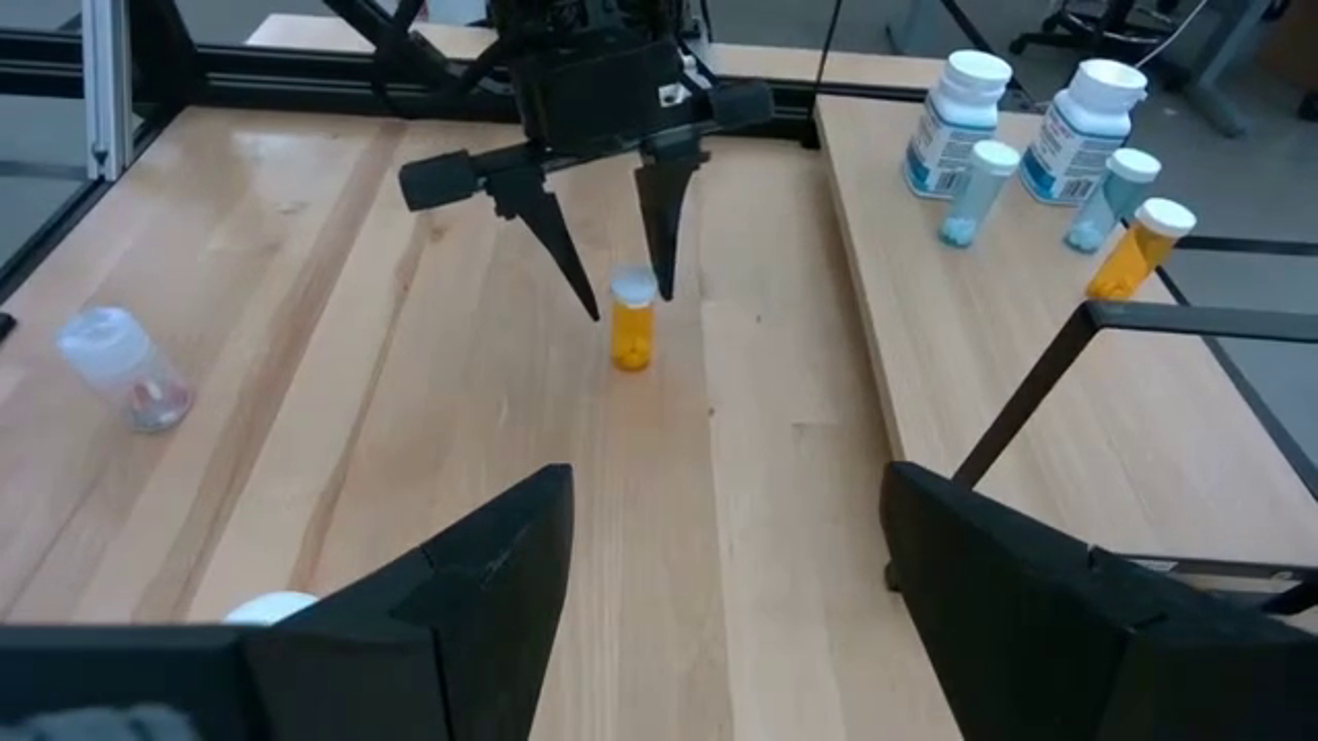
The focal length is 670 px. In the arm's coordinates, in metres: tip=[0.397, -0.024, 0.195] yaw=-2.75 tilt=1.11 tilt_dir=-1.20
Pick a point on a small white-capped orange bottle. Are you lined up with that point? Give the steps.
Small white-capped orange bottle: at (633, 326)
Spot straight below the gripper: below the picture
Error right in the picture ≈ -0.019 m
Error up in the picture ≈ 0.209 m
Picture right, in the arm's axes = (cos(yaw), sin(yaw)) = (cos(-2.75), sin(-2.75)) = (-0.924, -0.382)
Picture up, in the arm's axes = (-sin(yaw), cos(yaw)) = (0.382, -0.924)
Move = error right × picture right + error up × picture up = -0.019 × (-0.924, -0.382) + 0.209 × (0.382, -0.924) = (0.097, -0.186) m
New position = tip + move = (0.397, -0.024) + (0.097, -0.186) = (0.494, -0.210) m
Length of the move = √(0.097² + (-0.186)²) = 0.210 m
Lined up (within 0.02 m)? 0.210 ≥ 0.02, so no
